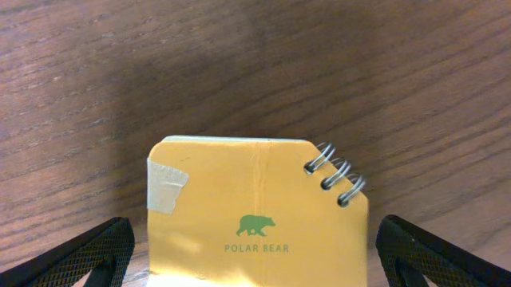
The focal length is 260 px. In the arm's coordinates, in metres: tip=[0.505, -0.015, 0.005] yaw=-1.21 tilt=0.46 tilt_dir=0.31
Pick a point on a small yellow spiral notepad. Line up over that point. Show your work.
Small yellow spiral notepad: pixel (251, 227)
Going straight down, the gripper lands at: (252, 237)
Offset right in the image ≈ 0.000 m
Offset up in the image ≈ 0.004 m
Image right, in the arm's axes = (cos(yaw), sin(yaw)) = (cos(-1.21), sin(-1.21)) = (0.353, -0.936)
Image up, in the arm's axes = (-sin(yaw), cos(yaw)) = (0.936, 0.353)
Move = offset right * image right + offset up * image up = 0.000 * (0.353, -0.936) + 0.004 * (0.936, 0.353) = (0.004, 0.001) m
Target = tip + move = (0.505, -0.015) + (0.004, 0.001) = (0.509, -0.014) m
Distance to move = sqrt(0.004^2 + 0.001^2) = 0.004 m
Lined up already (within 0.02 m)? 0.004 < 0.02, so yes
